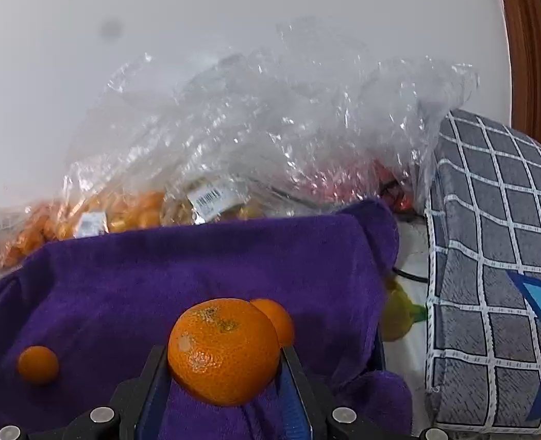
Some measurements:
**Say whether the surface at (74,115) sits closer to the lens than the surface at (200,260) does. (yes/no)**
No

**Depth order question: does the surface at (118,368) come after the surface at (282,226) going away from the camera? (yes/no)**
No

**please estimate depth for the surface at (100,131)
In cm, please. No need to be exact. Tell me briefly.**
Roughly 36 cm from the viewpoint.

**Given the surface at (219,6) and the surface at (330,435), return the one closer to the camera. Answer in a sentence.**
The surface at (330,435) is closer to the camera.

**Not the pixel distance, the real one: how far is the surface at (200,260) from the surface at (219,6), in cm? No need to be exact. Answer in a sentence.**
They're about 26 cm apart.

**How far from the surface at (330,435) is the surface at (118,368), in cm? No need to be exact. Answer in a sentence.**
I'd say 18 cm.

